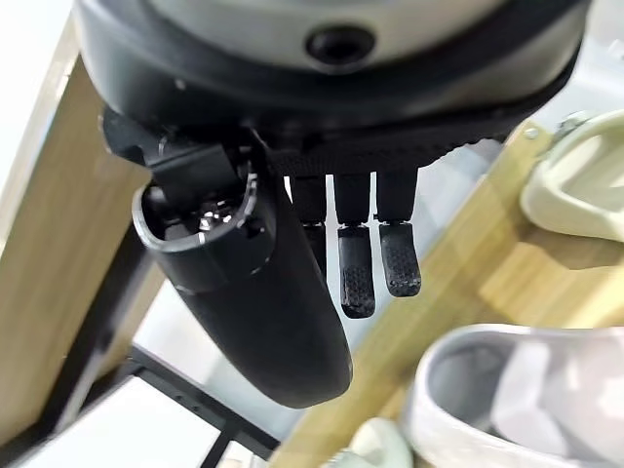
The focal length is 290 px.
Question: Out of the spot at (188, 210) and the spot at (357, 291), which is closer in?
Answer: the spot at (188, 210)

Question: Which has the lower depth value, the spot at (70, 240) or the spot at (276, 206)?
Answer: the spot at (276, 206)

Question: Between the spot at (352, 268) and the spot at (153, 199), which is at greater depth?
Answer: the spot at (352, 268)

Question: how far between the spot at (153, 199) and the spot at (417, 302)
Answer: approximately 31.9 centimeters

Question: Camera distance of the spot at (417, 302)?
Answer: approximately 33.1 centimeters

